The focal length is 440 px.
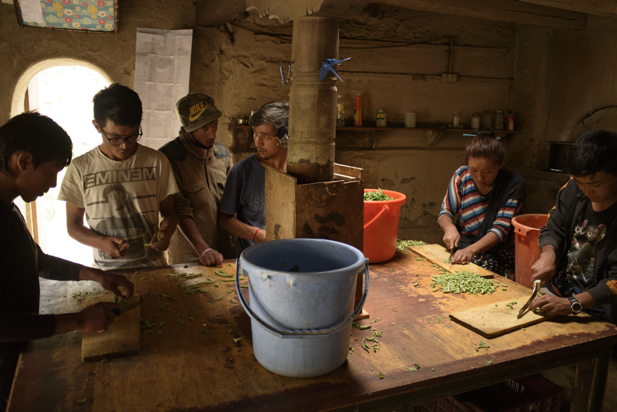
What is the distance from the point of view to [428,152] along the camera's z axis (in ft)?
20.5

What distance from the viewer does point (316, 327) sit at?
1623mm

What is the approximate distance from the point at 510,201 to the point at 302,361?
2.47 meters

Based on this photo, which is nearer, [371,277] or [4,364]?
[4,364]

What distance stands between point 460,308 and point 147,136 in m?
3.79

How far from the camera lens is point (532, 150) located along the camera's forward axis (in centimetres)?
634

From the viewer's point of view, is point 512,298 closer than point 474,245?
Yes

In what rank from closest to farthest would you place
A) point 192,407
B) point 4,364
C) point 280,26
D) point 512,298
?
point 192,407
point 4,364
point 512,298
point 280,26

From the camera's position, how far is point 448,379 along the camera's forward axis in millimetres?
1770

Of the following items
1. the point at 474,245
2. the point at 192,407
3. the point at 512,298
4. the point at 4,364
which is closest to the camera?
the point at 192,407

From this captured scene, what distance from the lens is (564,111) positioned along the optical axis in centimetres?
589

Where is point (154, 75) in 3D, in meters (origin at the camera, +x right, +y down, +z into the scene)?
(-1.66, -1.41, 4.73)

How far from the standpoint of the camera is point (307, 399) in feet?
5.23

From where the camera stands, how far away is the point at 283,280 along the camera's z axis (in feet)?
5.08

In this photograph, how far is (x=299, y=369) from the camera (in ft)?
5.55

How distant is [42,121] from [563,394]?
365cm

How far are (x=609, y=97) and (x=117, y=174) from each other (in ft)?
18.2

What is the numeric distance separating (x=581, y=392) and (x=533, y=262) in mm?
1186

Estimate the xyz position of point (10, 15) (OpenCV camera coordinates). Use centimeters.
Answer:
(-286, -182, 421)

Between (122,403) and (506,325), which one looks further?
(506,325)

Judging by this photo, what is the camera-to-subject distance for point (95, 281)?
93.1 inches

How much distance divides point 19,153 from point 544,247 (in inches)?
122

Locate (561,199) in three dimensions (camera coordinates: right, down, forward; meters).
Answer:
(1.79, -0.04, 3.08)
